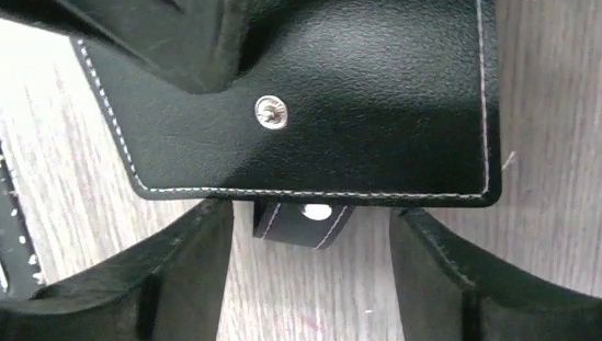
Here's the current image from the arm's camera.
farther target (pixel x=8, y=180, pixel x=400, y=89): Pixel x=8, y=180
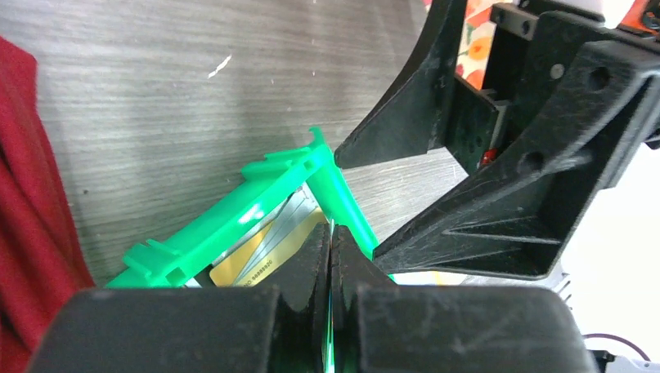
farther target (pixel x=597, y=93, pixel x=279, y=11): Pixel x=279, y=11
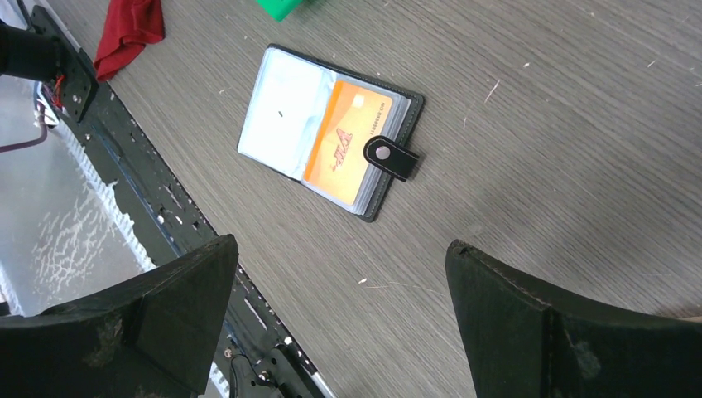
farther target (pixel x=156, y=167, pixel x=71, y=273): Pixel x=71, y=273
